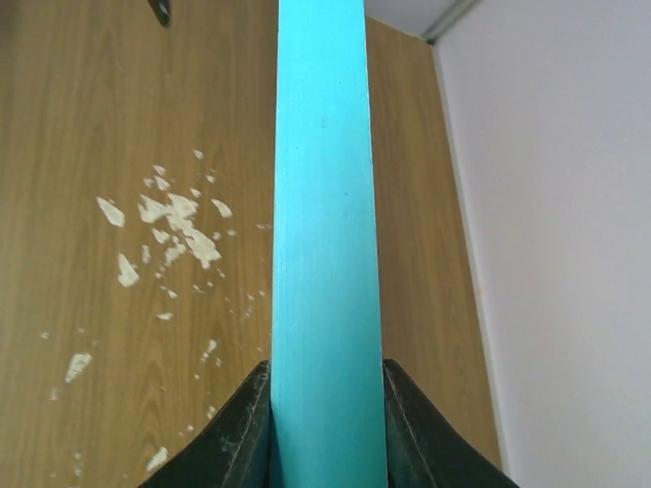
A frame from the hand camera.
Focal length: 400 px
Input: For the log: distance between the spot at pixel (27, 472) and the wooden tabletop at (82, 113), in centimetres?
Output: 34.9
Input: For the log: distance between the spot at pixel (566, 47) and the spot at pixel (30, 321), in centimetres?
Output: 77.5
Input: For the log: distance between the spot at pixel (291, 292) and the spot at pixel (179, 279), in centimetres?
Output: 38.6
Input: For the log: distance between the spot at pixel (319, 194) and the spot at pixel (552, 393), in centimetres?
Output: 63.2
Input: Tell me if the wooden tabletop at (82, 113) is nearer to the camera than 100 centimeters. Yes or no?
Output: yes
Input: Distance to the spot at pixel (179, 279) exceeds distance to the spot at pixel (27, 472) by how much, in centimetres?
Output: 10.4
